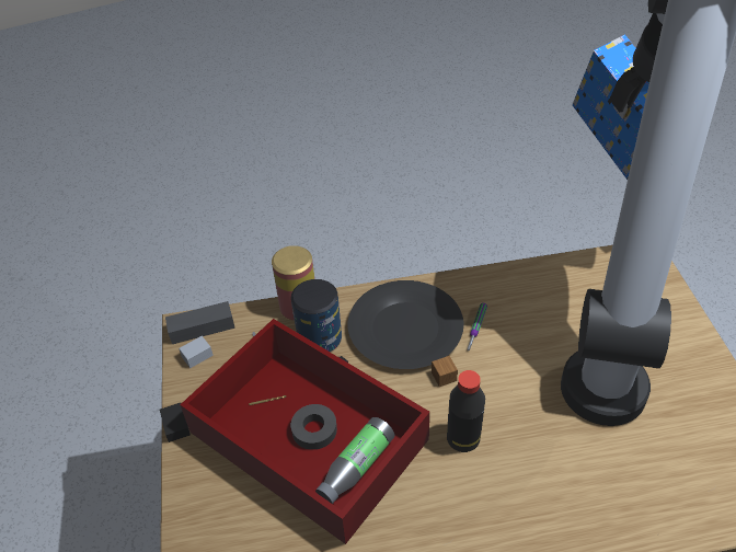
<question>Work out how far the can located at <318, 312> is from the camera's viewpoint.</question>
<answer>1187 millimetres</answer>
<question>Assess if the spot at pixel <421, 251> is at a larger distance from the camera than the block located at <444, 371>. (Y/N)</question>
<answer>Y</answer>
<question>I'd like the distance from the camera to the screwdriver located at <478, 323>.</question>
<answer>1282 millimetres</answer>
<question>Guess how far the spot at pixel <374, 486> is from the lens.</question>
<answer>1034 millimetres</answer>
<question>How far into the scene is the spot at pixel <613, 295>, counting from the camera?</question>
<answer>1024 millimetres</answer>
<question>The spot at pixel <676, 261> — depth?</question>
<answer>2236 millimetres</answer>
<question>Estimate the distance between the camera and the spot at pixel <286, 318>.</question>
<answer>1323 millimetres</answer>
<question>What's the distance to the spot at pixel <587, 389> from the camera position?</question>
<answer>1156 millimetres</answer>
